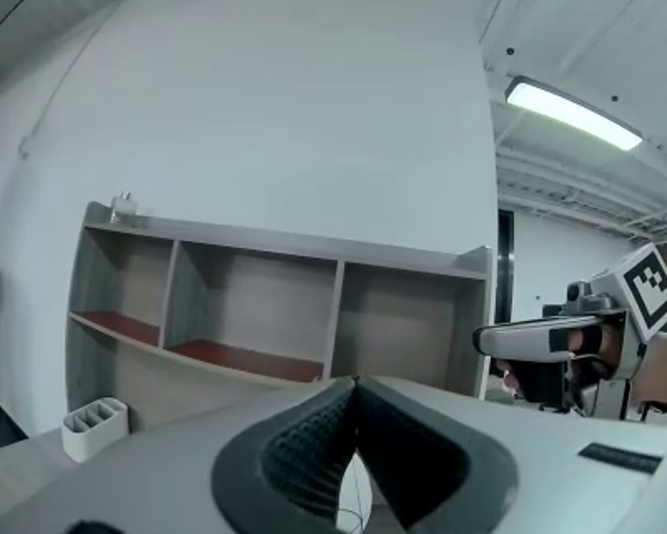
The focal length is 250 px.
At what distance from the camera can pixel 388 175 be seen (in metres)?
0.540

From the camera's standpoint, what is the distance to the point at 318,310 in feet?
1.674

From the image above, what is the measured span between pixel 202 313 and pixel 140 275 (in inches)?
8.12

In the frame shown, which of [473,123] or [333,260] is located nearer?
[333,260]

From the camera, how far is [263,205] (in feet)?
1.806

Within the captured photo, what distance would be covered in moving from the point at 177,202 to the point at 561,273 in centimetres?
461.2

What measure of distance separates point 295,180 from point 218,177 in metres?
0.196

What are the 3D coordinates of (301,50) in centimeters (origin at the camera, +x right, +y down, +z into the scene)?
(-10.3, -65.5, 61.7)

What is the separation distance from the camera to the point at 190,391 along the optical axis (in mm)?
501

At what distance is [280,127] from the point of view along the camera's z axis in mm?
579

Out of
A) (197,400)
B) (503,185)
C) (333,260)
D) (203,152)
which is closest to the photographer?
(333,260)

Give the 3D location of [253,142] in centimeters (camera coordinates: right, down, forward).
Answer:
(-20.2, -31.1, 57.7)

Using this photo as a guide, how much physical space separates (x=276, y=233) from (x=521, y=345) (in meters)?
0.471

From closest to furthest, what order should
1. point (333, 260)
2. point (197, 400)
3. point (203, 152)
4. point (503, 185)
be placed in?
point (333, 260) → point (197, 400) → point (203, 152) → point (503, 185)

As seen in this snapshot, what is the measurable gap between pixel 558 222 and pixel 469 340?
4.409 metres

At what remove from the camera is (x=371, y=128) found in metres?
0.560

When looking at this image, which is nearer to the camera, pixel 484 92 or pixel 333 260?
pixel 333 260

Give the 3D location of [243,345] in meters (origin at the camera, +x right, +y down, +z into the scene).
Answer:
(-0.192, 0.167, 0.512)

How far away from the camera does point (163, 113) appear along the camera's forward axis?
2.030 ft

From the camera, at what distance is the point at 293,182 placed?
0.554m

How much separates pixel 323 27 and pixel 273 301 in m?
0.867

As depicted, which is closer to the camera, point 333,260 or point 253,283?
point 333,260

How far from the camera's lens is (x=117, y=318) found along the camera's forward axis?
0.491 metres
